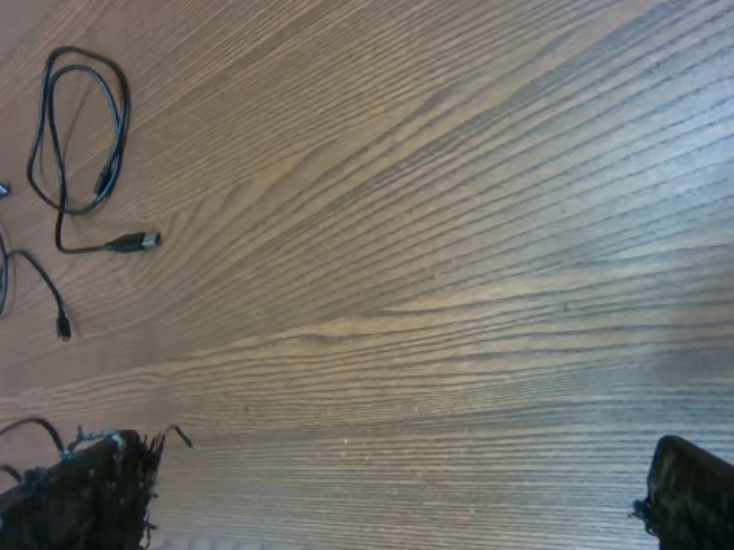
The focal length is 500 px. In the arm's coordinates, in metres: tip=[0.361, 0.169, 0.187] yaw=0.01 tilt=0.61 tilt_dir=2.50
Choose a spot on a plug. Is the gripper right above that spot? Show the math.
Plug: at (132, 241)
Spot straight below the gripper: (587, 319)
Error right in the image ≈ -0.394 m
Error up in the image ≈ 0.037 m
Image right, in the arm's axes = (cos(yaw), sin(yaw)) = (cos(0.01), sin(0.01)) = (1.000, 0.010)
Image up, in the arm's axes = (-sin(yaw), cos(yaw)) = (-0.010, 1.000)
Move = error right × image right + error up × image up = -0.394 × (1.000, 0.010) + 0.037 × (-0.010, 1.000) = (-0.394, 0.033) m
Target = tip + move = (0.361, 0.169) + (-0.394, 0.033) = (-0.033, 0.202) m
Length of the move = √((-0.394)² + 0.033²) = 0.395 m
Lined up (within 0.02 m)? 0.395 ≥ 0.02, so no
